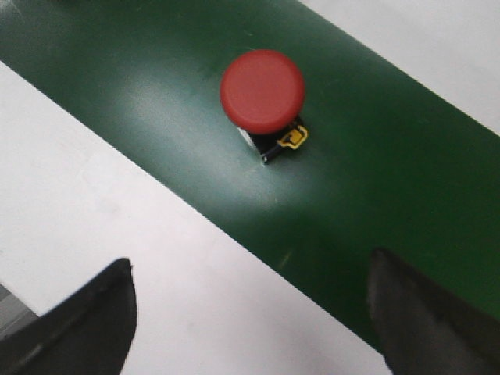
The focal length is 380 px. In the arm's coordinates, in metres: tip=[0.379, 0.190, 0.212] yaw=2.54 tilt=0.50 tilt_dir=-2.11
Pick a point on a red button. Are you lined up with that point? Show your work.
Red button: at (262, 90)
Going straight down, the gripper lands at: (262, 258)
Error right in the image ≈ 0.003 m
Error up in the image ≈ 0.074 m
Image right, in the arm's axes = (cos(yaw), sin(yaw)) = (cos(2.54), sin(2.54)) = (-0.824, 0.566)
Image up, in the arm's axes = (-sin(yaw), cos(yaw)) = (-0.566, -0.824)
Move = error right × image right + error up × image up = 0.003 × (-0.824, 0.566) + 0.074 × (-0.566, -0.824) = (-0.044, -0.059) m
Target = tip + move = (0.379, 0.190) + (-0.044, -0.059) = (0.335, 0.131) m
Distance to move = √((-0.044)² + (-0.059)²) = 0.074 m
Lined up (within 0.02 m)? 0.074 ≥ 0.02, so no
